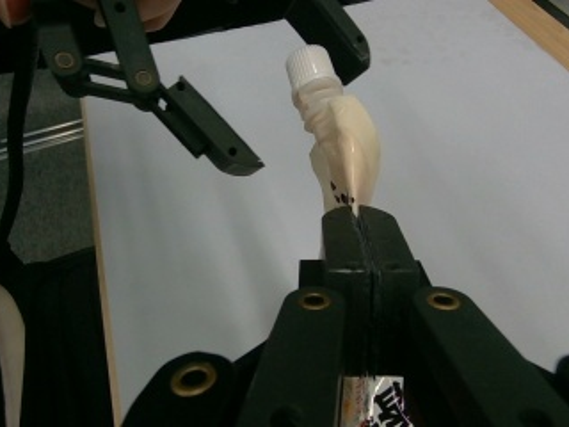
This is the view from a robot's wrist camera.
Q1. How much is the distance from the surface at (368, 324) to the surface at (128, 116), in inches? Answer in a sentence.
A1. The straight-line distance between the surface at (368, 324) and the surface at (128, 116) is 15.2 in.

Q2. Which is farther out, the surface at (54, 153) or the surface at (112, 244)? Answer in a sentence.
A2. Between the surface at (54, 153) and the surface at (112, 244), the object deeper in the scene is the surface at (54, 153).

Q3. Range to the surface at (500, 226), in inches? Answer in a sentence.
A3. From the viewpoint of this photo, the surface at (500, 226) is 11.8 in away.

